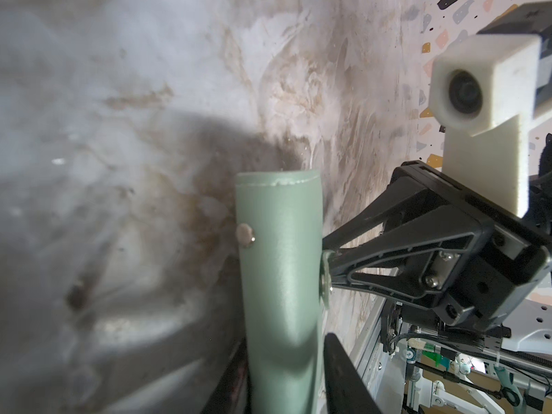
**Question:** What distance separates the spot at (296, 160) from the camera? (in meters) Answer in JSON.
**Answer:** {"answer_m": 0.125}

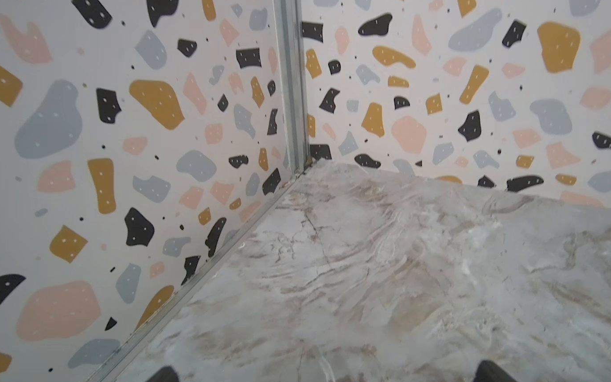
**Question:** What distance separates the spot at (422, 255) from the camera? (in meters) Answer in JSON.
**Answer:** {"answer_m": 0.337}

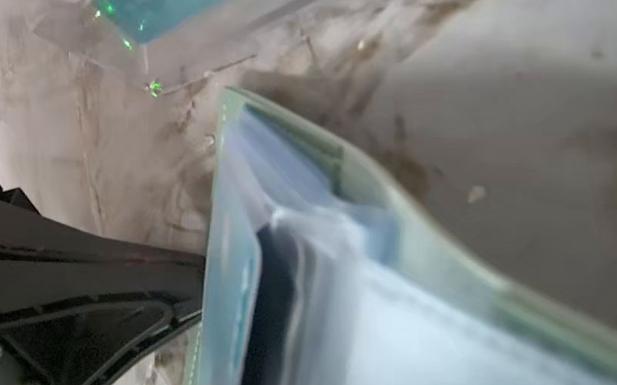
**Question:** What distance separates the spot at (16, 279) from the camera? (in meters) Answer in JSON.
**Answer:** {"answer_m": 0.127}

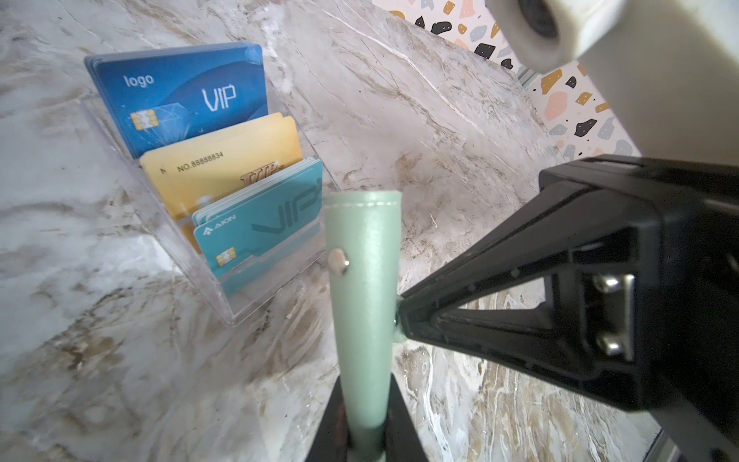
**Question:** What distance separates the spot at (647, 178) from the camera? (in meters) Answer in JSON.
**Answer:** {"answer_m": 0.080}

